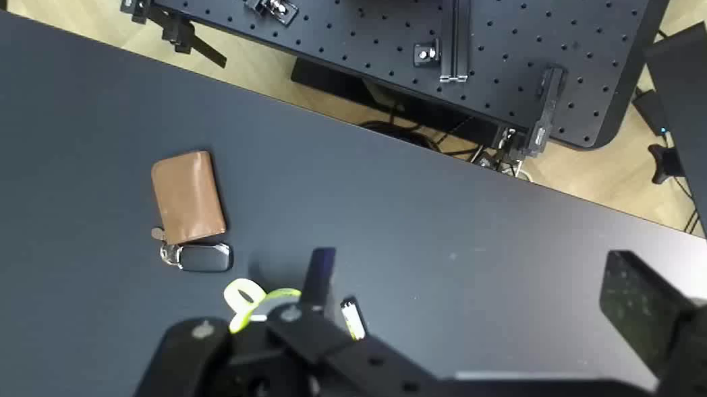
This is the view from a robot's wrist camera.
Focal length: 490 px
Depth estimate for the marker at <353, 319>, please. Give it in m. Use a full sentence.
From the lens, the marker at <353, 319> is about 0.632 meters away.

What's the depth of the cup at <245, 300> in this frame? Give it in m. Use a full sentence.
The camera sees the cup at <245, 300> at a depth of 0.632 meters.

Calculate the distance from the key fob at <206, 257> to the cup at <245, 300>. Give it in m. Use a full sentence.
A string stretched from the key fob at <206, 257> to the cup at <245, 300> would measure 0.084 meters.

Tell me the distance between the marker at <353, 319> and pixel <354, 353>. Give it in m. Use a full sentence.
Taking depth into account, the marker at <353, 319> and pixel <354, 353> are 0.554 meters apart.

